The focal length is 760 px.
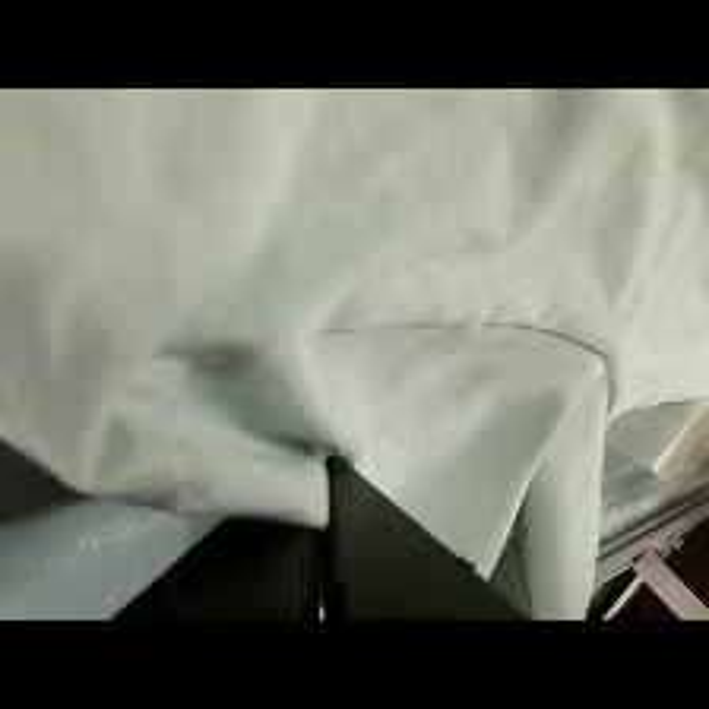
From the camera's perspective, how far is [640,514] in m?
0.488

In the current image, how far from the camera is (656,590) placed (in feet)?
1.657

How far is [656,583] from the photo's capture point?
0.507 m

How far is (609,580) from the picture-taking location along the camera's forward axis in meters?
0.540

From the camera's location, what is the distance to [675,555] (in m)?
0.565

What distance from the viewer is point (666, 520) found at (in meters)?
0.533
